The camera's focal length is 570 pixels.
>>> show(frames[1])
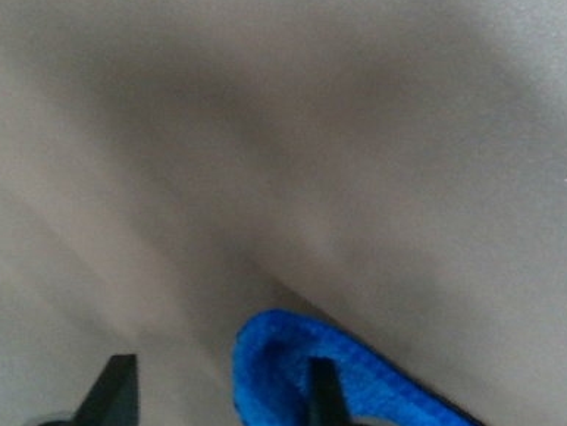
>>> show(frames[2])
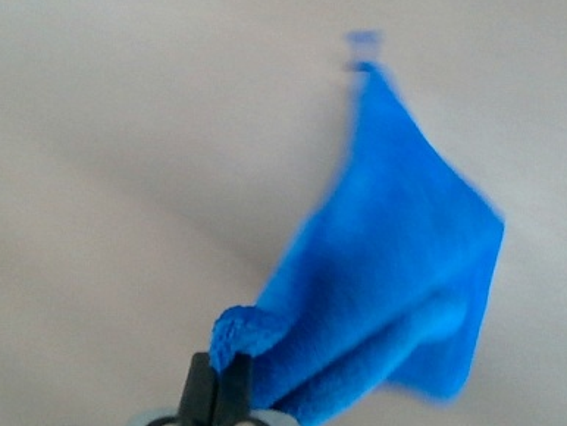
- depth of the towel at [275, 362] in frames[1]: 150 mm
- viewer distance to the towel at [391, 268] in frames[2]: 250 mm
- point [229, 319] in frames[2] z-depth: 160 mm
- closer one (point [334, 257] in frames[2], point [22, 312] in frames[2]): Point [334, 257] in frames[2]
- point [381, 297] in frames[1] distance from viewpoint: 152 mm
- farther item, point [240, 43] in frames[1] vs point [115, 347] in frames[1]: Point [115, 347] in frames[1]
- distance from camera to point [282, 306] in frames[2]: 181 mm
